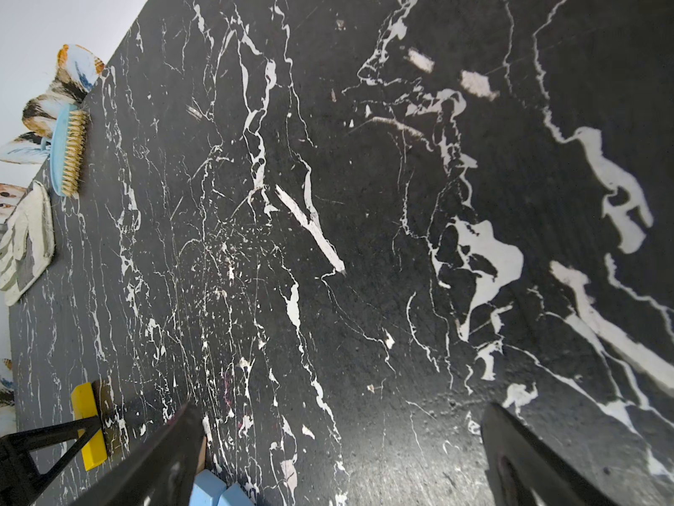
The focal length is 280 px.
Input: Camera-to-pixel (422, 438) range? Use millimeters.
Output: 152 millimetres.
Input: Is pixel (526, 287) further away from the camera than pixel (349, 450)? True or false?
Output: false
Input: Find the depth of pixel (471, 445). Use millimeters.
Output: 140 millimetres.
